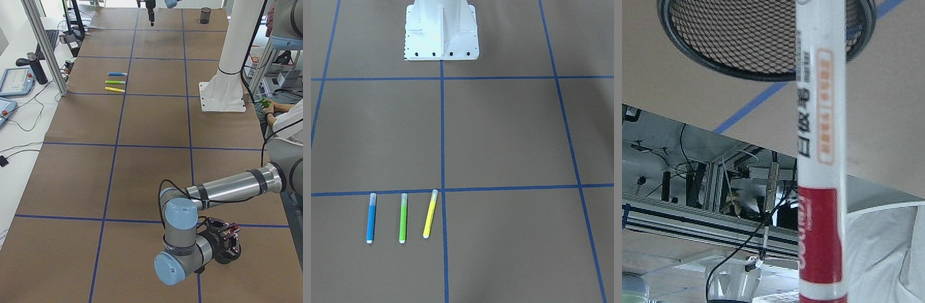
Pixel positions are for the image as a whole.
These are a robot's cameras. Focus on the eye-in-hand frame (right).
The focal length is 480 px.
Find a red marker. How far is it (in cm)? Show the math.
Position in the image: (816, 130)
Edges: (798, 134), (846, 134)
Size in the image = 846 - 798 = 48 px
Actual size ≈ 1.3 cm
Depth = focal length * actual size / size in the image = 480 * 1.3 / 48 = 13.0 cm
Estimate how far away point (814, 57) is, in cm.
12.8
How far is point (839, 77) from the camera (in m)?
0.13
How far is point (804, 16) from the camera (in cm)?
12.9
